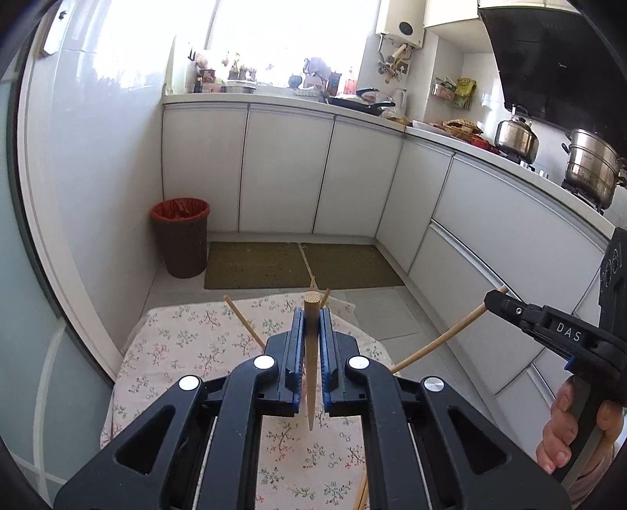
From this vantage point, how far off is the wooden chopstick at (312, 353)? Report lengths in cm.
About 12.2 cm

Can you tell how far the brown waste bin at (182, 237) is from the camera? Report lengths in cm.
About 85.8 cm

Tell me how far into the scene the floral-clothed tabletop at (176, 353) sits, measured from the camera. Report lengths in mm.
About 419 mm

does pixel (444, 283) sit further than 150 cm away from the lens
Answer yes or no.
No

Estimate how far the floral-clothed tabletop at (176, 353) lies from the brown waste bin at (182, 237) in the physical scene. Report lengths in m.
About 0.568 m

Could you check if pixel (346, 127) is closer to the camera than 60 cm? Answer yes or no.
No

